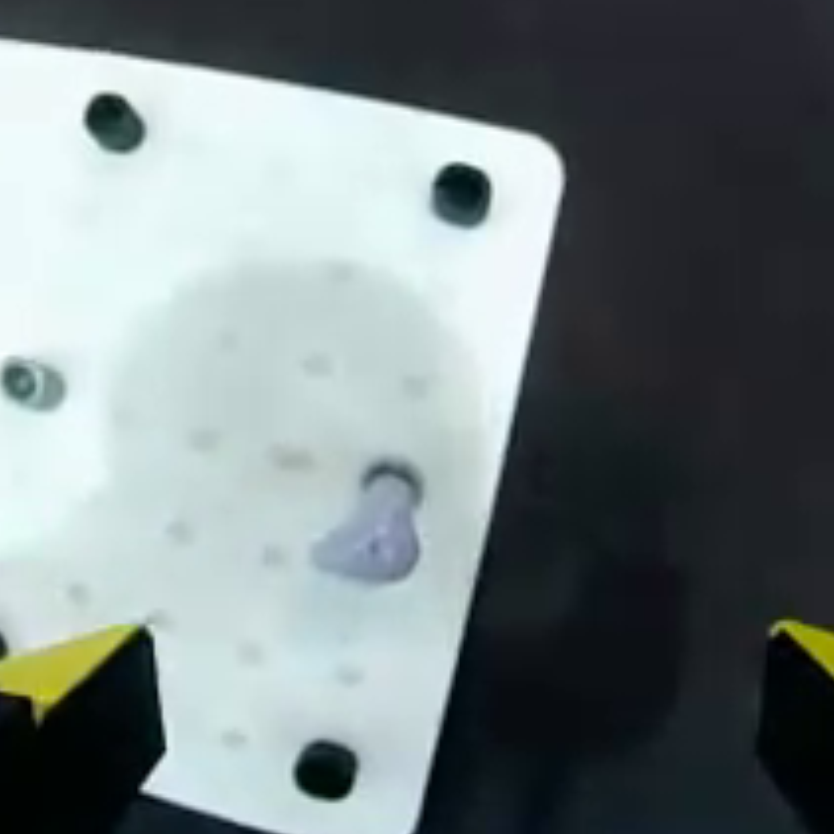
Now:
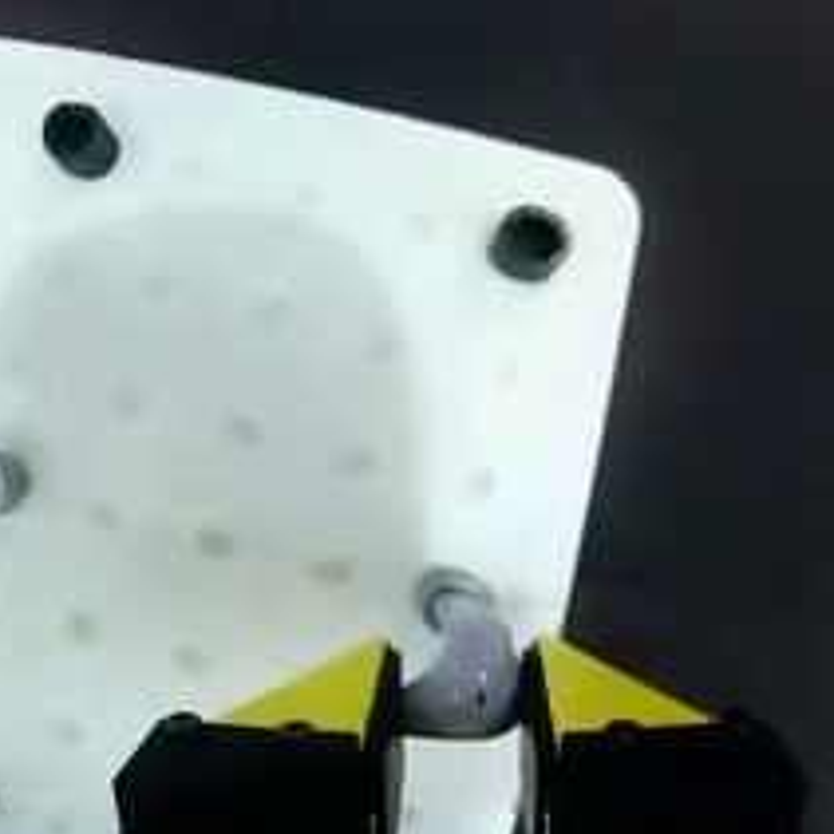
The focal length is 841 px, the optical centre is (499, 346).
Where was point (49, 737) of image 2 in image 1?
[64, 597]
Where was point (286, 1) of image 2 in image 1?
[279, 11]
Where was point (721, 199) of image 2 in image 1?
[642, 159]
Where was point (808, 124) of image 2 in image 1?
[728, 94]
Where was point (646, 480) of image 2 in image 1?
[568, 395]
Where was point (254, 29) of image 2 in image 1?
[253, 34]
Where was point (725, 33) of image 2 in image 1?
[652, 19]
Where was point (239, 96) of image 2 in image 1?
[237, 87]
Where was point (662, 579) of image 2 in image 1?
[582, 483]
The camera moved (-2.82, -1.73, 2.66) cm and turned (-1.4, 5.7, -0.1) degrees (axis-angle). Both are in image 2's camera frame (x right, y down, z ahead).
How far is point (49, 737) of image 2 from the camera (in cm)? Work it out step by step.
In image 1: (64, 597)
Lens distortion: too large to triangulate
Depth: about 11.6 cm
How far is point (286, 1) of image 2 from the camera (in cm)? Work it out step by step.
In image 1: (279, 11)
Lens distortion: too large to triangulate
Depth: about 14.5 cm
